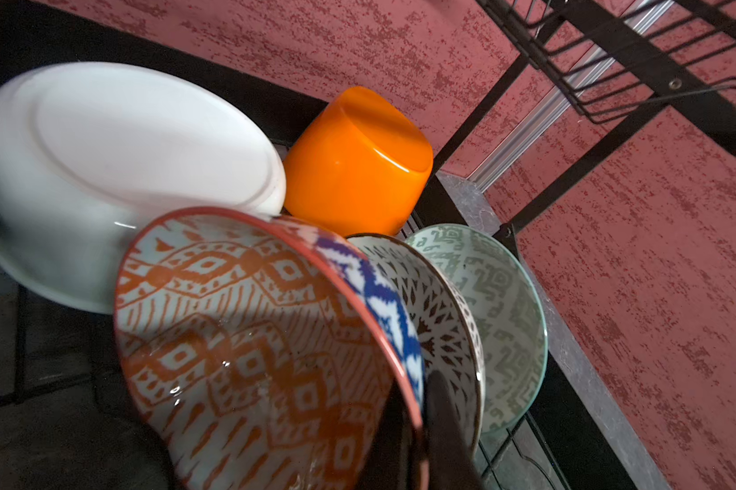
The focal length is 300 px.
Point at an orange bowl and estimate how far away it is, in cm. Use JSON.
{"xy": [359, 160], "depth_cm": 18.7}
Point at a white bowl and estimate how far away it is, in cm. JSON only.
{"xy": [115, 145], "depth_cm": 11.6}
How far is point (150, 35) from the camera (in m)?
0.25
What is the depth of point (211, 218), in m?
0.09
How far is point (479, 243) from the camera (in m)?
0.19
